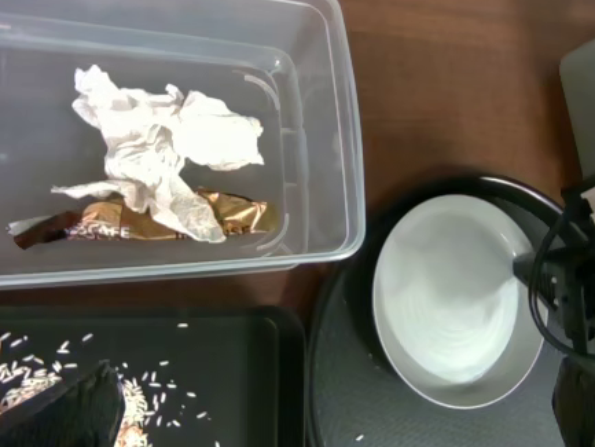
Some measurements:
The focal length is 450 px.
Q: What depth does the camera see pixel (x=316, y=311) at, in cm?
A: 35.6 centimetres
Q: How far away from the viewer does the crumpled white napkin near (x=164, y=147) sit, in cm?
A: 32.4 centimetres
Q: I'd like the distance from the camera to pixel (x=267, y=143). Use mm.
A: 382 millimetres
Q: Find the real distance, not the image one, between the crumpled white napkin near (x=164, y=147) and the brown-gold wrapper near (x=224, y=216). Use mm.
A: 63 millimetres
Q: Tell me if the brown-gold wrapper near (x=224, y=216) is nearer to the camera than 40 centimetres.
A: yes
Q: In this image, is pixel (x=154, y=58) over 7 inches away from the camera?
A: yes
